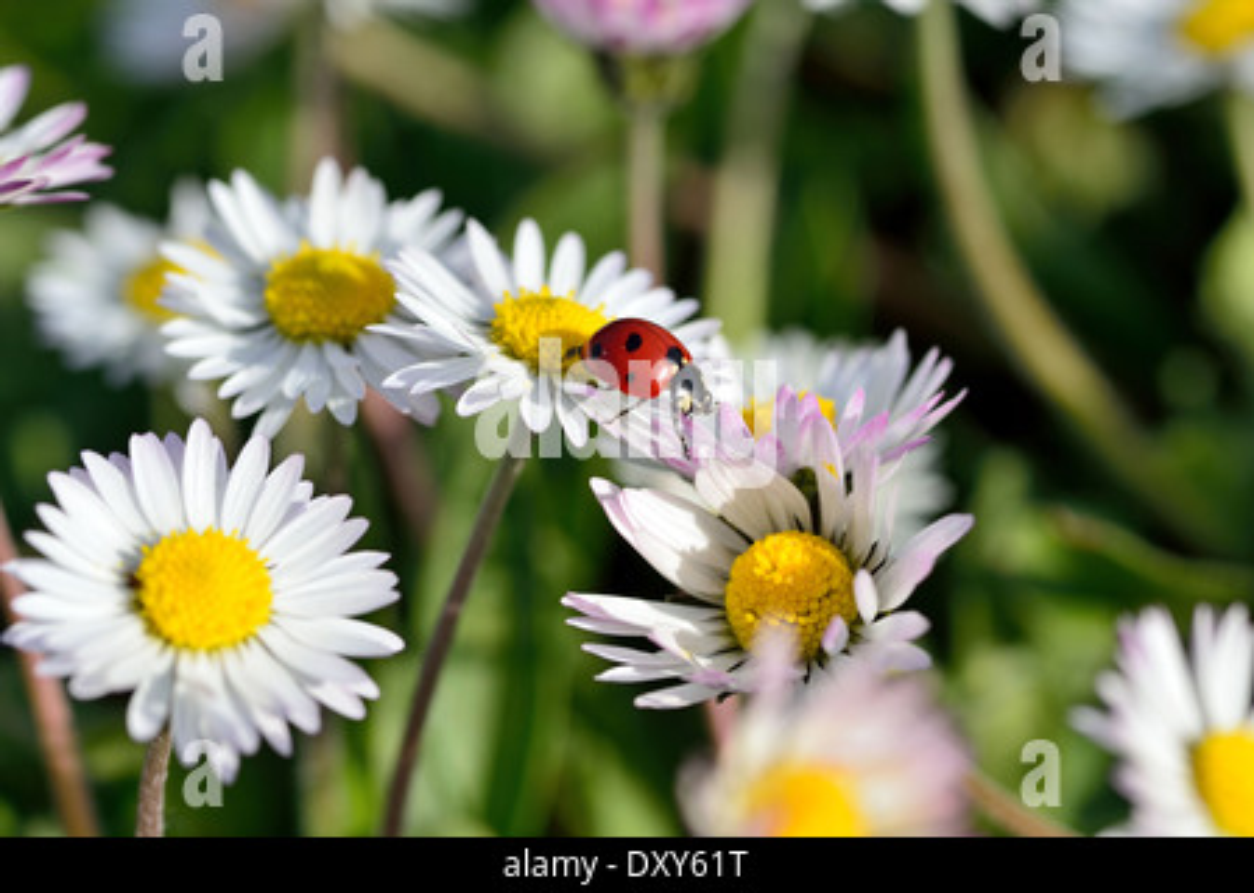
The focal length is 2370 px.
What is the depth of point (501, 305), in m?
0.134
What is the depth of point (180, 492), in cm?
12.5
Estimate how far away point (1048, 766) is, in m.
0.161
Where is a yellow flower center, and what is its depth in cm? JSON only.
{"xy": [202, 590], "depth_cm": 12.0}
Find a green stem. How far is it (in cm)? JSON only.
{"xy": [445, 637], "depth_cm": 13.2}
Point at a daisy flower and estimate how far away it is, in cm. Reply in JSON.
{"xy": [766, 565], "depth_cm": 12.5}
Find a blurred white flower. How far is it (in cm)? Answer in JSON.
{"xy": [830, 760], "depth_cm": 11.5}
